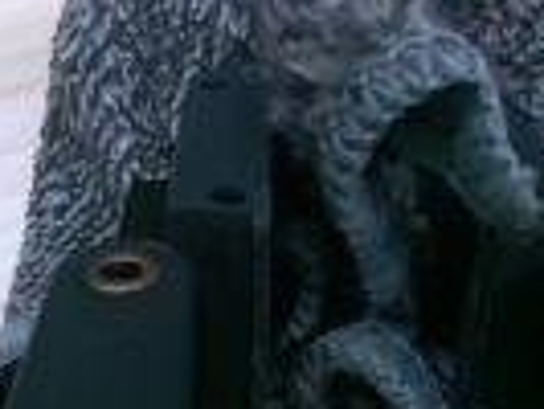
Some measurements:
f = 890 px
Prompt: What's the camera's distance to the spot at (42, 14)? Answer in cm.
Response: Its depth is about 20.9 cm.

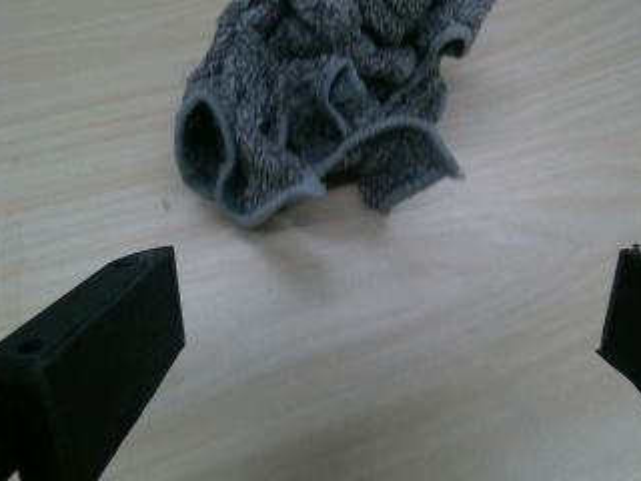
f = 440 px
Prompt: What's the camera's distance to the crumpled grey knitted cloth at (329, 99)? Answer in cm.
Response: Its depth is about 16.4 cm.

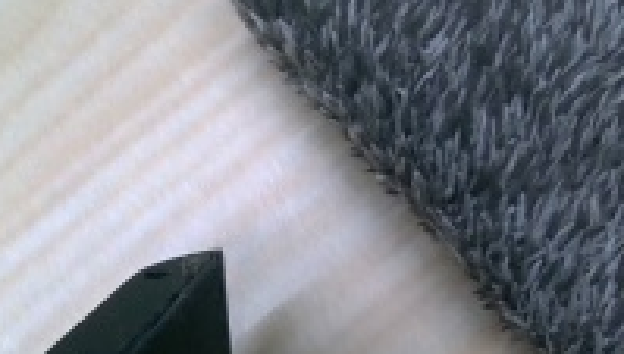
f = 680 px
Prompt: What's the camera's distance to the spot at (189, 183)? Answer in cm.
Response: Its depth is about 12.2 cm.

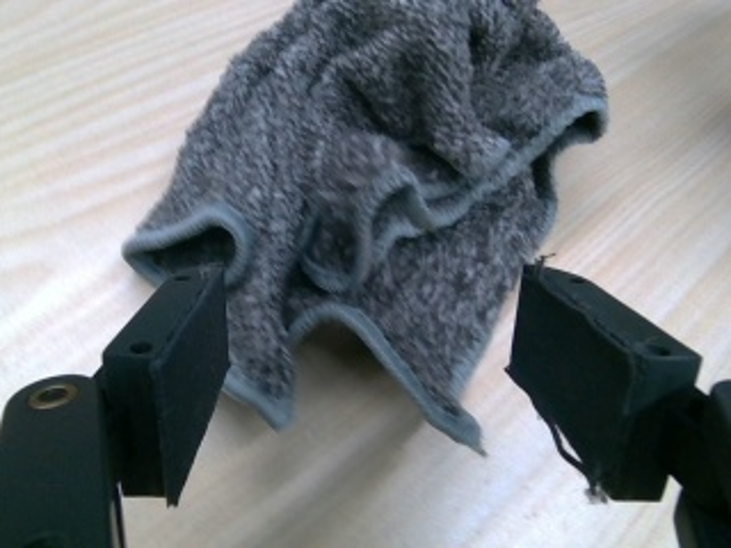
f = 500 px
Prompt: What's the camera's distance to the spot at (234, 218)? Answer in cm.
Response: Its depth is about 11.9 cm.

